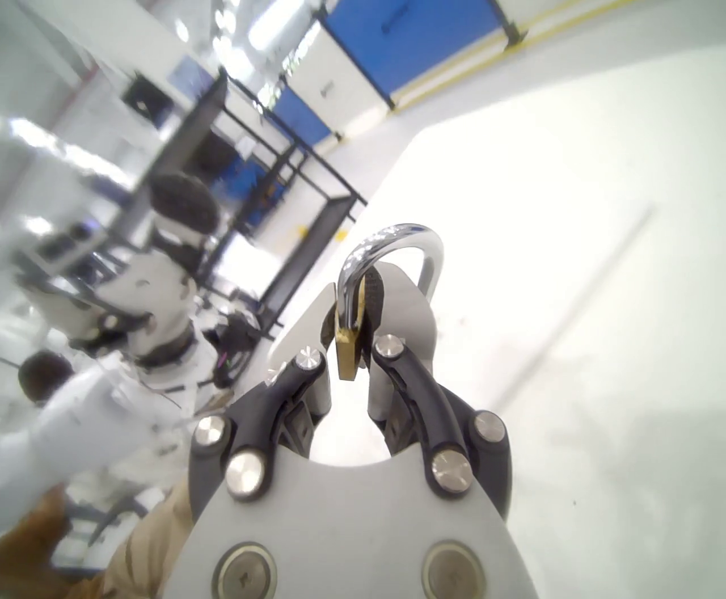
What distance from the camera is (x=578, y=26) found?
1282 millimetres

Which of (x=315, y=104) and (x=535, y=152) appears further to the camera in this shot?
(x=315, y=104)

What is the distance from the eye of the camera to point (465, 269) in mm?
298

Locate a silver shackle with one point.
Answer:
(391, 244)

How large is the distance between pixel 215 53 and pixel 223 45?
190 millimetres

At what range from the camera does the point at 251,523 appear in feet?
0.187

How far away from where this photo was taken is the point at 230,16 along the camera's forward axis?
10.766ft

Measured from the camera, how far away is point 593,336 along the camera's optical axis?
182mm

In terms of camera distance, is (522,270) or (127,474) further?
(127,474)

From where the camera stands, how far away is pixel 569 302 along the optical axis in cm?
20.4

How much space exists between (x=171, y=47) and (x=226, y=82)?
2376 mm

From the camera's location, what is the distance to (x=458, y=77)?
205.7cm

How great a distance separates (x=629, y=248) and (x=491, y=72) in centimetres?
221.5

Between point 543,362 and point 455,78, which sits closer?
point 543,362

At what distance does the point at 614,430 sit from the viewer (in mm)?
150

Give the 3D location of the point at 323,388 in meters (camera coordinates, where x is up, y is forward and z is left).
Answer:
(-0.031, 0.086, 0.010)

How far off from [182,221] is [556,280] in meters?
0.305

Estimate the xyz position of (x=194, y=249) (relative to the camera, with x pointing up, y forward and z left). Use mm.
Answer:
(32, 223, 133)
